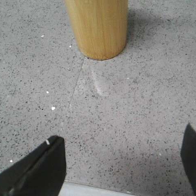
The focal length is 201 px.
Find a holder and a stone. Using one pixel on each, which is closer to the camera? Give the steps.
Holder: pixel (98, 26), depth ≈ 25.1 cm
Stone: pixel (73, 98), depth ≈ 28.2 cm
Compare the depths: 25.1 < 28.2
Answer: holder
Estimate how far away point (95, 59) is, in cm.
31.2
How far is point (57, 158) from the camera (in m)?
0.103
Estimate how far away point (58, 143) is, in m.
0.104
